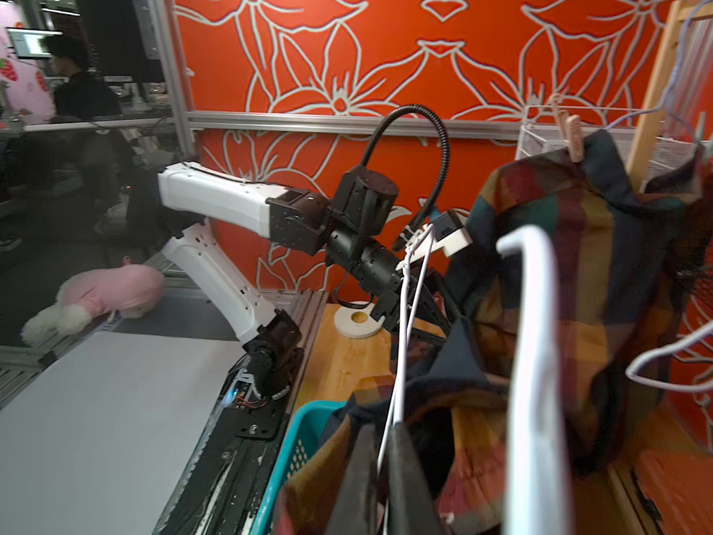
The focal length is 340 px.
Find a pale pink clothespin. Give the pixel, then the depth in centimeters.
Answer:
(572, 131), 35.4 centimeters

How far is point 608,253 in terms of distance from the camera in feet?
1.32

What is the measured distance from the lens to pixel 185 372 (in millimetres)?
715

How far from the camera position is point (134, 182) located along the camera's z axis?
0.51 meters

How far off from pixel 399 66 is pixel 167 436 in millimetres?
759

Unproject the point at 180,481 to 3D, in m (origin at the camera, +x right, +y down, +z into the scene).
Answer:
(-0.258, 0.294, 0.539)

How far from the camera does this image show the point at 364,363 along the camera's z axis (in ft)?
2.37

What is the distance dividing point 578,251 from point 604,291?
5.7 centimetres

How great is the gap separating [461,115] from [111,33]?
77.1cm

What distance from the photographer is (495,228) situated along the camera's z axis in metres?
0.42

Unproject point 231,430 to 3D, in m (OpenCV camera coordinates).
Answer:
(-0.208, 0.255, 0.604)

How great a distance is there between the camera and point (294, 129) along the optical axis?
2.415 feet

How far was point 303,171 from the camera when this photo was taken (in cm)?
79.4

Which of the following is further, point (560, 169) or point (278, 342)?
point (278, 342)

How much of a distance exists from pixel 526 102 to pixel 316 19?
45.0cm

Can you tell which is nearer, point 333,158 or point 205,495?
point 205,495

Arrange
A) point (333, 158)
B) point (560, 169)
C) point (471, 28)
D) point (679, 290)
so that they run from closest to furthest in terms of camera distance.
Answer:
1. point (560, 169)
2. point (679, 290)
3. point (471, 28)
4. point (333, 158)

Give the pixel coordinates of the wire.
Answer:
(404,321)

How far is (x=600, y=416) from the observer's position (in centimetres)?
43.5
